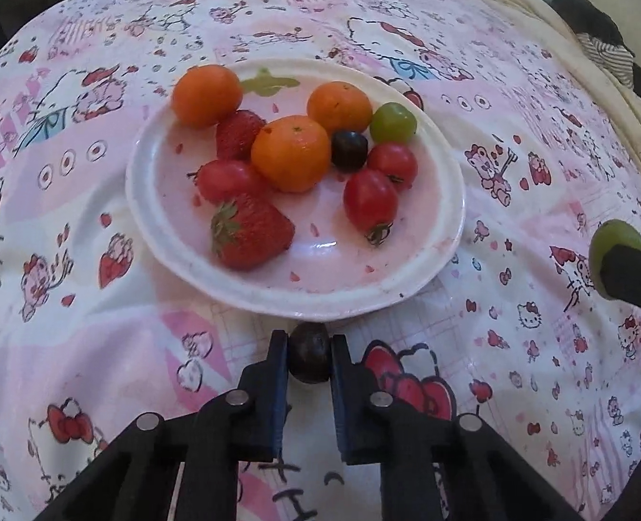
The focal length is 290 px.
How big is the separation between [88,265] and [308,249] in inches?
4.90

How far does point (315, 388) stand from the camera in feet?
0.405

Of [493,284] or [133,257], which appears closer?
[133,257]

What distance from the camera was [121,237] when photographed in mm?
130

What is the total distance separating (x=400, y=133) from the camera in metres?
0.174

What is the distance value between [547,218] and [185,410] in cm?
27.7

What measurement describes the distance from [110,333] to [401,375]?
138mm

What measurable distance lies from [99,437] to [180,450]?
0.230ft

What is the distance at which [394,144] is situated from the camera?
0.168m

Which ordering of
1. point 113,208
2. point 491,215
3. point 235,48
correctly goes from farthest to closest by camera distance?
point 235,48
point 491,215
point 113,208

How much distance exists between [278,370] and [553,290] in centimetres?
18.3

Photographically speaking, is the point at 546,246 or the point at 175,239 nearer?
the point at 175,239

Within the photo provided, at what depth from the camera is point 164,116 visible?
0.491ft

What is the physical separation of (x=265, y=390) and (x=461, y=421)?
0.058 metres

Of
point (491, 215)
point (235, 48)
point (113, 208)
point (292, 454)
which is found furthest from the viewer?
point (235, 48)

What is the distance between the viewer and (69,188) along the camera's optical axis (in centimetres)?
12.8

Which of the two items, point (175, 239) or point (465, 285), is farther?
point (465, 285)

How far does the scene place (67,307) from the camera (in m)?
0.109

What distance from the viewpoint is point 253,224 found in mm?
121

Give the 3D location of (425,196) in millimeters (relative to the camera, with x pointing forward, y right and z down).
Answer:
(173, 66, -40)

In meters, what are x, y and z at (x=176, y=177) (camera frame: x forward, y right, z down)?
(0.150, -0.082, -0.048)

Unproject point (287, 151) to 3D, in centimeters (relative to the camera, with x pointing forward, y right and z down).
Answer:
(14.1, -1.6, -5.5)

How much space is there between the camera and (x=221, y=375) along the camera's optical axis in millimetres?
114
